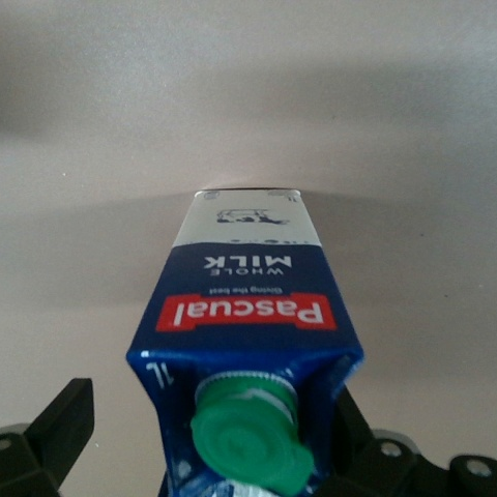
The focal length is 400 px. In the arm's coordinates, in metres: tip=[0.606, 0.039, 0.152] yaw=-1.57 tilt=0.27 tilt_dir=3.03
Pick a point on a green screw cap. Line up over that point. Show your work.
Green screw cap: at (245, 419)
Going straight down, the gripper lands at: (208, 404)
Gap right in the picture: about 0.016 m
Gap up in the picture: about 0.036 m (as if seen from straight overhead; perspective puts the point's pixel below the landing spot)
Picture right, in the arm's axes = (cos(yaw), sin(yaw)) = (cos(-1.57), sin(-1.57)) = (0.001, -1.000)
Picture up, in the arm's axes = (-sin(yaw), cos(yaw)) = (1.000, 0.001)
Move = gap right * picture right + gap up * picture up = 0.016 * (0.001, -1.000) + 0.036 * (1.000, 0.001) = (0.036, -0.016) m
Target = tip + move = (0.606, 0.039) + (0.036, -0.016) = (0.642, 0.023) m
Length of the move = sqrt(0.036^2 + (-0.016)^2) = 0.039 m
Lined up before the move (within 0.02 m)? 0.039 >= 0.02, so no
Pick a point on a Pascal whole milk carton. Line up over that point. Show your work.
Pascal whole milk carton: at (243, 354)
Going straight down, the gripper lands at: (208, 404)
Gap right in the picture: about 0.015 m
Gap up in the picture: about 0.048 m
Picture right, in the arm's axes = (cos(yaw), sin(yaw)) = (cos(-1.57), sin(-1.57)) = (0.001, -1.000)
Picture up, in the arm's axes = (-sin(yaw), cos(yaw)) = (1.000, 0.001)
Move = gap right * picture right + gap up * picture up = 0.015 * (0.001, -1.000) + 0.048 * (1.000, 0.001) = (0.048, -0.015) m
Target = tip + move = (0.606, 0.039) + (0.048, -0.015) = (0.654, 0.024) m
Length of the move = sqrt(0.048^2 + (-0.015)^2) = 0.050 m
Lined up before the move (within 0.02 m)? 0.050 >= 0.02, so no
